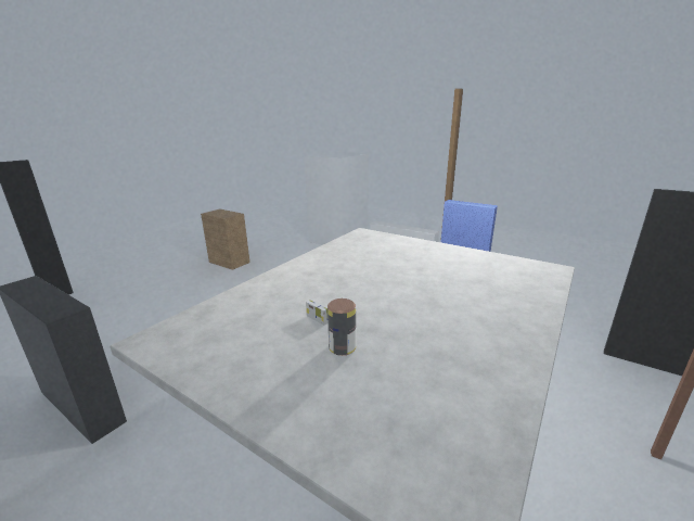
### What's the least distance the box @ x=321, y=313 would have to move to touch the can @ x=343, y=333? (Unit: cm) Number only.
8.0

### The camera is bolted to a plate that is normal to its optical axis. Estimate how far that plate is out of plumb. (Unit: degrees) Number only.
22

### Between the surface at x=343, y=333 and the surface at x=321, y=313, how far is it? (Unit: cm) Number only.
15.5

